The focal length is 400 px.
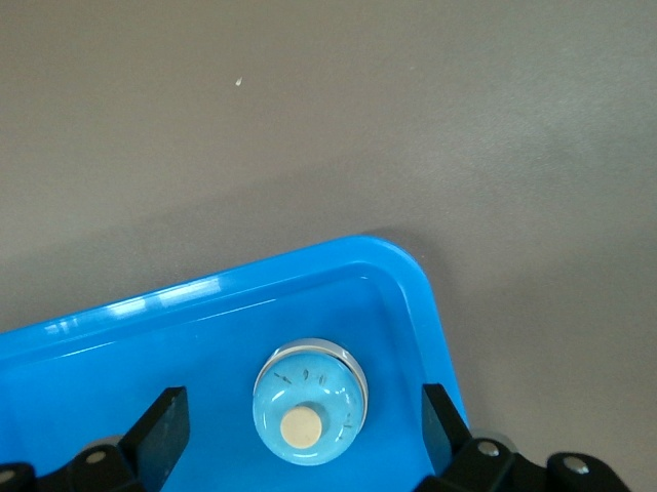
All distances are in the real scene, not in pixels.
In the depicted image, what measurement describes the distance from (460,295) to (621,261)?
8.7cm

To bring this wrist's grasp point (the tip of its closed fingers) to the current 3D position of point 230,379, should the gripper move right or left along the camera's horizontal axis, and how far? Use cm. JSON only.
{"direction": "left", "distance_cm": 4.9}

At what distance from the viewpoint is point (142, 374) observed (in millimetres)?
243

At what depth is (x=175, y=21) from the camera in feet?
0.757

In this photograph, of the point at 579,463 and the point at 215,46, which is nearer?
the point at 579,463

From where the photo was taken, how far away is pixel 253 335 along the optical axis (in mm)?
234

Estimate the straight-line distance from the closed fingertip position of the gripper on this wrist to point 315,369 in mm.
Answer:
37

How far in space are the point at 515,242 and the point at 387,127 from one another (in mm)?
95

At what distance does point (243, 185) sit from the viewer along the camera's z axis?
232 mm

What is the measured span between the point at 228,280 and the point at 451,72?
0.164 m

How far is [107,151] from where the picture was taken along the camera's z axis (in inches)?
9.43

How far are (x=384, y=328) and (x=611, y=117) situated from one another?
0.546 ft

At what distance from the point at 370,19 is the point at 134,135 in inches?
6.01

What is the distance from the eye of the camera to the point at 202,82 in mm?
231

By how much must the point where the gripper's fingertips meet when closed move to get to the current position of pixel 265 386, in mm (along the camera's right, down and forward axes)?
(-23, 12, 41)

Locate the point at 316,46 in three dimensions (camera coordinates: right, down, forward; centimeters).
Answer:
(-0.8, -11.4, 22.3)

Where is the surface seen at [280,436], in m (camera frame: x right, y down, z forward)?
(-0.025, 0.094, 0.196)

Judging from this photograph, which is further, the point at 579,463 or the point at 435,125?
the point at 435,125

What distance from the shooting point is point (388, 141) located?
0.222 meters

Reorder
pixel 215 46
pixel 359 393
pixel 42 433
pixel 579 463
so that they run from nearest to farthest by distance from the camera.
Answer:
1. pixel 579 463
2. pixel 359 393
3. pixel 215 46
4. pixel 42 433

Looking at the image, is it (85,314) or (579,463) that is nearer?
(579,463)

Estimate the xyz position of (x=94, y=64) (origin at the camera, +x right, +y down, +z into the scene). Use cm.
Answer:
(-14.2, -11.1, 23.7)

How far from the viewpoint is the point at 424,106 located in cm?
21.9

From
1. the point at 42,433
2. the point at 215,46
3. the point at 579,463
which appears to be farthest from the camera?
the point at 42,433

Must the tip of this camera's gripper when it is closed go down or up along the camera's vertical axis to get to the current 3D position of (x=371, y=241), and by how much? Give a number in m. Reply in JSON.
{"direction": "up", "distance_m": 0.063}

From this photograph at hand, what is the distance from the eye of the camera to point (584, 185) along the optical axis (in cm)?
21.2

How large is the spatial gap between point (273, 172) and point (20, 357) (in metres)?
0.175
